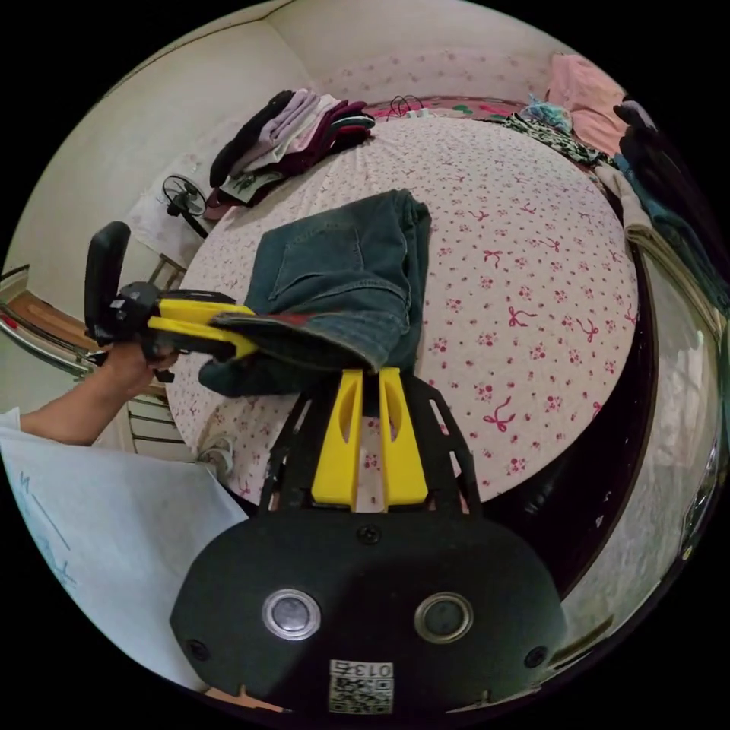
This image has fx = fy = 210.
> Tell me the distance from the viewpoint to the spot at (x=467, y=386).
roughly 23.2 centimetres
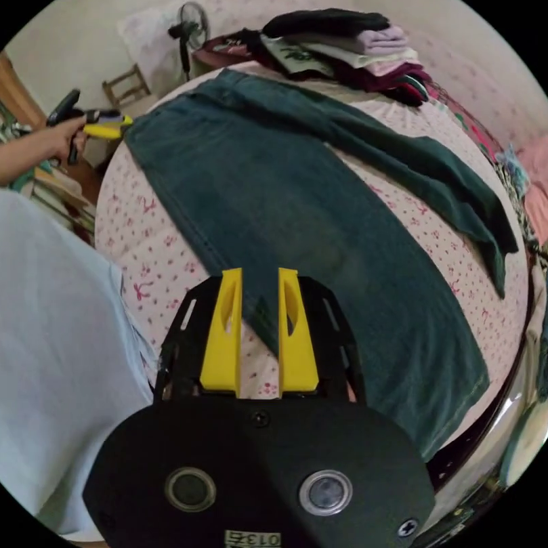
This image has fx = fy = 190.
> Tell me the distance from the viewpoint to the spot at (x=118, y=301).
roughly 25.4 centimetres
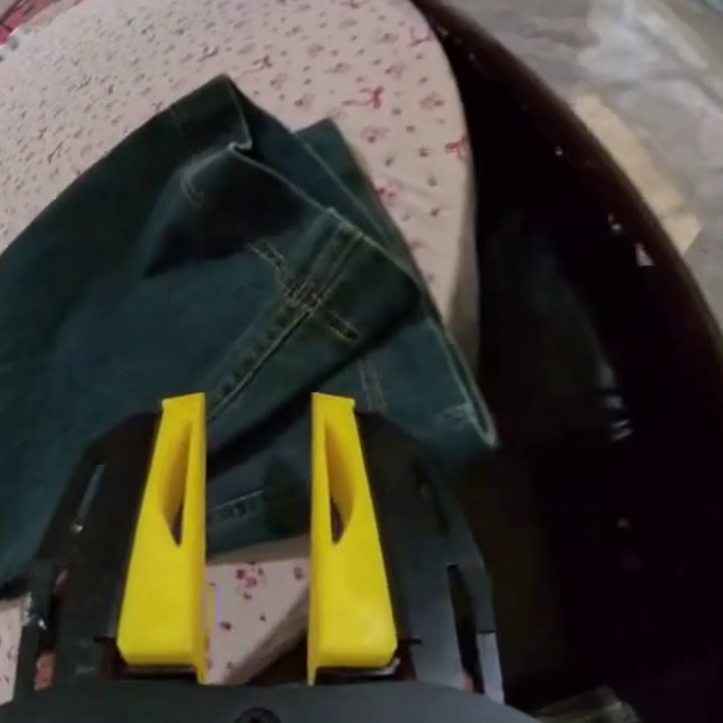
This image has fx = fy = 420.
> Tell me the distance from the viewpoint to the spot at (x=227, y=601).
roughly 23.3 centimetres
